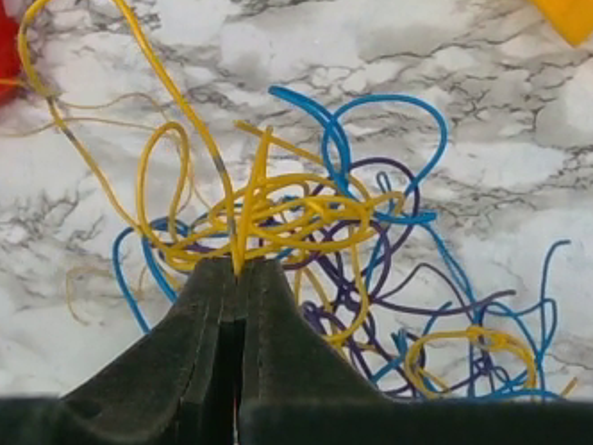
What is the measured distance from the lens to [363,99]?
0.41 metres

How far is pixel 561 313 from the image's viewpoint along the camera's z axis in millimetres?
360

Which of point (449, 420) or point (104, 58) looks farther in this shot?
point (104, 58)

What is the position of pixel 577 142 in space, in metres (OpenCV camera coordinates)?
(0.145, -0.042, 0.364)

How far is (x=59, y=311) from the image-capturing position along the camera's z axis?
0.47m

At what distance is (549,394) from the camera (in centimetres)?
35.8

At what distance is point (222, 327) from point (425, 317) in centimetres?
29.5

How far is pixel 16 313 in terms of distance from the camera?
1.578 ft

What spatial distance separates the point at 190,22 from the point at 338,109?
12.3 centimetres

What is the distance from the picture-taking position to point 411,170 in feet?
1.29

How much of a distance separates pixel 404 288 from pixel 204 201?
135 millimetres

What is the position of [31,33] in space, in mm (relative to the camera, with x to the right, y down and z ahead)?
(-195, -139, 499)

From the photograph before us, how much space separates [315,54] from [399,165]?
0.283ft

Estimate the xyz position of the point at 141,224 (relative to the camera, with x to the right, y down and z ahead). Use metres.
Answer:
(-0.098, 0.001, 0.444)

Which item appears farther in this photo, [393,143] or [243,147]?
[243,147]

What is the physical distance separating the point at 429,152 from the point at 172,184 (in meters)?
0.16

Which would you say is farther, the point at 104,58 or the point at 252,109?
the point at 104,58

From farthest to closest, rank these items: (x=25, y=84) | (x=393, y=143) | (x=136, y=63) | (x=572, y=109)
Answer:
(x=25, y=84) > (x=136, y=63) > (x=393, y=143) > (x=572, y=109)

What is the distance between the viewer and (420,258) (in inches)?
15.24

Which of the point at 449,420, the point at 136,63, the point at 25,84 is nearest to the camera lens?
the point at 449,420

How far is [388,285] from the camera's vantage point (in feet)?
1.29

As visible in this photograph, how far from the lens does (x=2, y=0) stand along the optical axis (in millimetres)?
509

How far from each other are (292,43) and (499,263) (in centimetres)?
17.8
